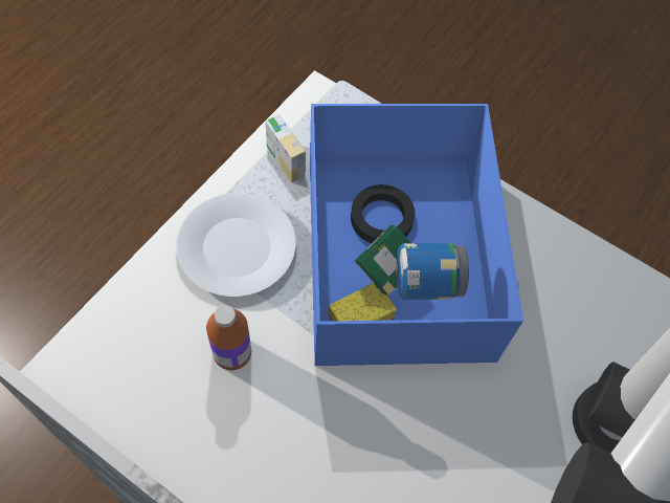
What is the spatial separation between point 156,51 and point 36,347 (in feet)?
3.747

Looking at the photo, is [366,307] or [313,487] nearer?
[313,487]

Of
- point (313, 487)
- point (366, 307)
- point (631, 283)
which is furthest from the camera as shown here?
point (631, 283)

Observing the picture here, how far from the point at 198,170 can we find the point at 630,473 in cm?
200.7

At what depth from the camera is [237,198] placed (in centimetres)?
138.7

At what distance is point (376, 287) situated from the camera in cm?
128.5

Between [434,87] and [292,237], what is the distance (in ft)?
5.064

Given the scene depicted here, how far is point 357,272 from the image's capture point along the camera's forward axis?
1341 mm

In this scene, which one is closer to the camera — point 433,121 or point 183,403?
point 183,403

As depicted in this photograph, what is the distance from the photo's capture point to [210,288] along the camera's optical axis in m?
1.299

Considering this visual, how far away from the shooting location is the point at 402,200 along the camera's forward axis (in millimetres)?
1387

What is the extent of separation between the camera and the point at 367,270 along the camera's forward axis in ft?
4.071

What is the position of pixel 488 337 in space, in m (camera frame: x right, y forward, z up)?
(0.233, 1.180, -0.131)

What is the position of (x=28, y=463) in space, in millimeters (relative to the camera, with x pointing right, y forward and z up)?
(-810, 2053, -561)

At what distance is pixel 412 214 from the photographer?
137.4 centimetres

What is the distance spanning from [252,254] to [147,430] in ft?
1.125

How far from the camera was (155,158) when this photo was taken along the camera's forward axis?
2.535 m
